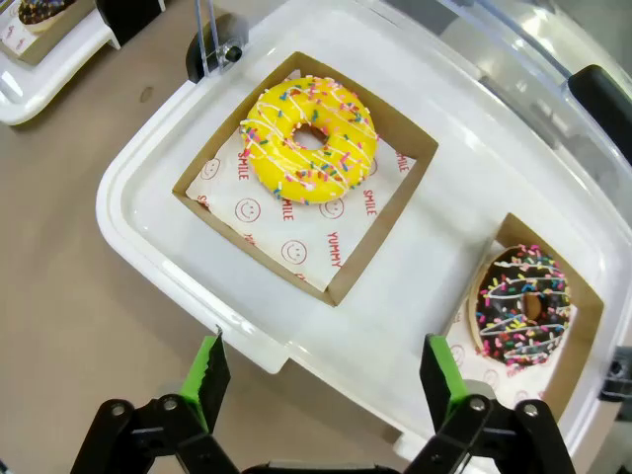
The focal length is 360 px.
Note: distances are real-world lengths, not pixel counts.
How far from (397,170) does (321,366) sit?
15.2 centimetres

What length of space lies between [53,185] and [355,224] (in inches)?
9.79

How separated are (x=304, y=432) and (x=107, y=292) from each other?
0.177 meters

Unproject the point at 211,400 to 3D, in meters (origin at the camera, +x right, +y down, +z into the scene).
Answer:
(-0.038, 0.056, 0.117)

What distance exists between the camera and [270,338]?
218mm

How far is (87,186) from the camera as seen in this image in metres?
0.241

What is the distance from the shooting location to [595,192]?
0.938 ft

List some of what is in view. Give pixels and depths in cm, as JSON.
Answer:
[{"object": "yellow sprinkled donut", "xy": [311, 137], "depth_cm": 25.5}, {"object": "chocolate sprinkled donut", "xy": [523, 309], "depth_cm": 23.1}]

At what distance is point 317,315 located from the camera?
9.55 inches

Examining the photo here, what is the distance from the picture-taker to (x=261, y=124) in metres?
0.224

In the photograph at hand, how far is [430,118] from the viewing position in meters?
0.283

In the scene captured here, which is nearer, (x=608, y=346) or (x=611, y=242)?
(x=608, y=346)

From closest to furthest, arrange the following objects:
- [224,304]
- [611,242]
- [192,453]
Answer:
1. [192,453]
2. [224,304]
3. [611,242]

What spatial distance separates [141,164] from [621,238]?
0.462m

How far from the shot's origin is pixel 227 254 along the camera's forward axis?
23.9 cm

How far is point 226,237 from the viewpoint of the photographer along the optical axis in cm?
22.9

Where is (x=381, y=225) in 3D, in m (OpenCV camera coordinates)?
(0.045, -0.013, 0.242)
